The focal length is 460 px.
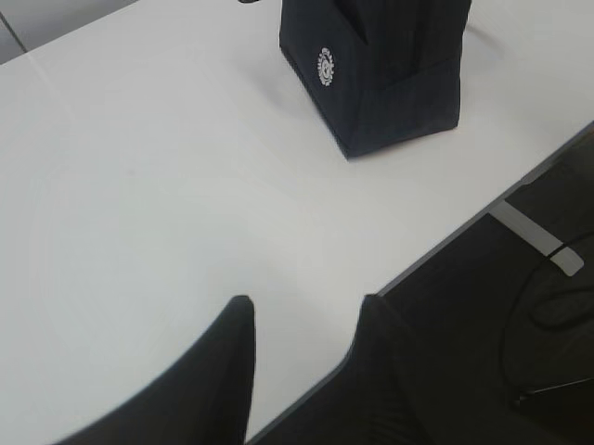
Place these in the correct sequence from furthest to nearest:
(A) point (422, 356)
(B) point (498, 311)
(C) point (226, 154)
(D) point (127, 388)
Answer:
(B) point (498, 311) → (C) point (226, 154) → (D) point (127, 388) → (A) point (422, 356)

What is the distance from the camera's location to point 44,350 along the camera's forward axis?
1.265 feet

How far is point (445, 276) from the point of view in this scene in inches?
45.73

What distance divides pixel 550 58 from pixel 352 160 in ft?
0.893

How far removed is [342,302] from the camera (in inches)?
15.18

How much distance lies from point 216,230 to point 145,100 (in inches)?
8.83

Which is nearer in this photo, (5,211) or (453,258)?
(5,211)

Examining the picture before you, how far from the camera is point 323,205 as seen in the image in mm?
446

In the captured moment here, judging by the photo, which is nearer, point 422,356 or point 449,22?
point 422,356

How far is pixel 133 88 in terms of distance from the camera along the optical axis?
1.899 feet

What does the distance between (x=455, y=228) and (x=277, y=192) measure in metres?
0.173

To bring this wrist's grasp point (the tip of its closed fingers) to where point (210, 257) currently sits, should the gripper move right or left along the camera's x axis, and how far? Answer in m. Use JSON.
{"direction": "left", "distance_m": 0.083}

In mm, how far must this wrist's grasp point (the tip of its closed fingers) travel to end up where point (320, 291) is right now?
276

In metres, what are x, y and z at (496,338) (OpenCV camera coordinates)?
(0.459, 0.303, 1.063)

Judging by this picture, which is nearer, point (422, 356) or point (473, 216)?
point (422, 356)

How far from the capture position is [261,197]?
0.459 meters

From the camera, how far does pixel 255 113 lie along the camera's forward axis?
20.90 inches

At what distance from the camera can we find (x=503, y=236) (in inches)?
47.69

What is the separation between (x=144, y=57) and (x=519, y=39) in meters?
0.477

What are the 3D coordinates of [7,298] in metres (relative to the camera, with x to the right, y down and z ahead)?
(-0.263, 0.083, 0.419)

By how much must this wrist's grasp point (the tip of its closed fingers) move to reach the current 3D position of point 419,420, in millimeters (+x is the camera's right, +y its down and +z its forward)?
(15, -4, -53)

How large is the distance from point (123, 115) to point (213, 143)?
12.7cm

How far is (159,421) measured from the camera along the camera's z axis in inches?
2.63

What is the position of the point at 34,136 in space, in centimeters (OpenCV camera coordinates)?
(-30.9, -8.4, 54.3)

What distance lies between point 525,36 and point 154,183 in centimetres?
47.1

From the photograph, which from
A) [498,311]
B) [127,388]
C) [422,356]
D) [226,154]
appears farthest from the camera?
[498,311]

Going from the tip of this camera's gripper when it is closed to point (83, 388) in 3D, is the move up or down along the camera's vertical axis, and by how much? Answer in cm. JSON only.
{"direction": "down", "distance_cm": 10.8}
